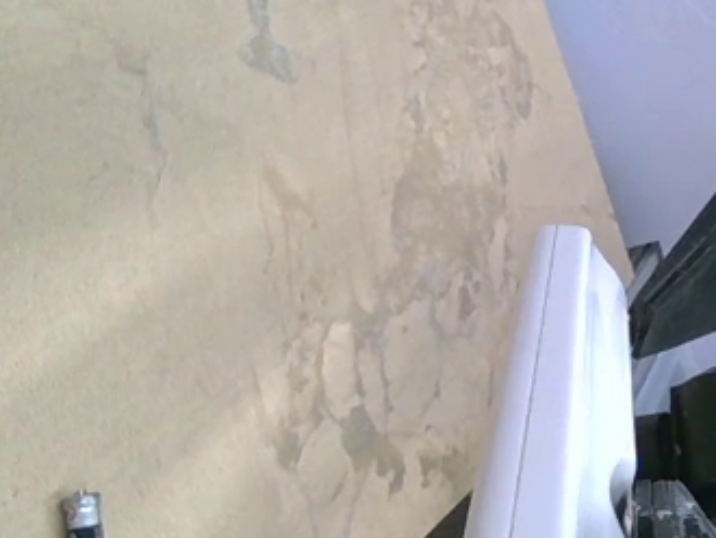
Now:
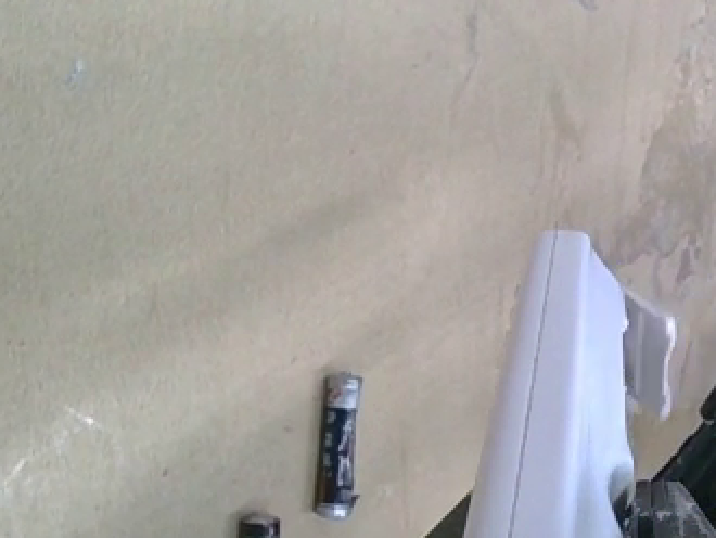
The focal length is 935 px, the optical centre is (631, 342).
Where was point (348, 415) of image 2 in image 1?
[94, 533]
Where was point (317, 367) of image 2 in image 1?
[47, 494]
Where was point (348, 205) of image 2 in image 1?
[43, 328]
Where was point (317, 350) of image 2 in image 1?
[43, 477]
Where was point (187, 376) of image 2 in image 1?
out of view
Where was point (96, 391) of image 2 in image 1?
out of view
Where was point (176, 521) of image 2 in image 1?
out of view
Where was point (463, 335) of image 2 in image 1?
[218, 424]
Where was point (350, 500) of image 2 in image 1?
out of view
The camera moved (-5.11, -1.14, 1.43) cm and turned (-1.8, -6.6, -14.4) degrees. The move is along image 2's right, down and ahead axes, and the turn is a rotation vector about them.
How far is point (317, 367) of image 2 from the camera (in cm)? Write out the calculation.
Same point in image 1: (47, 494)
Lens distortion: too large to triangulate
Depth by eye ≈ 27.5 cm
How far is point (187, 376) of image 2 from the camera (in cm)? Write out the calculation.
Same point in image 1: out of view, so can't triangulate
Depth by eye ≈ 23.5 cm
